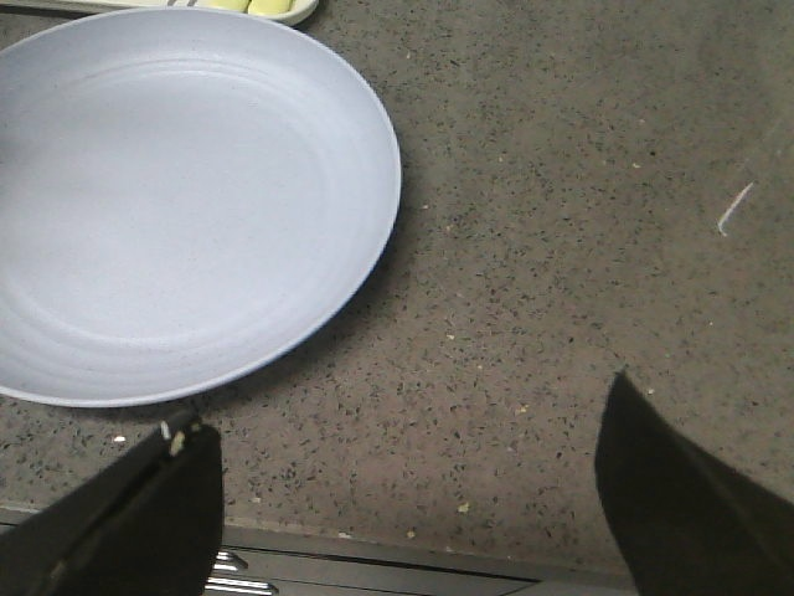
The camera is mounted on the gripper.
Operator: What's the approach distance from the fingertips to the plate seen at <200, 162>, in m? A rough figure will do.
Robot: 0.22 m from the fingertips.
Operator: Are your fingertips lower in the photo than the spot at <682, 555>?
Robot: No.
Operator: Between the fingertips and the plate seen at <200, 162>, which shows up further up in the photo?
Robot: The plate seen at <200, 162> is further up in the photo.
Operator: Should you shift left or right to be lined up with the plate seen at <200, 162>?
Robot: For the plate seen at <200, 162>, it's left.
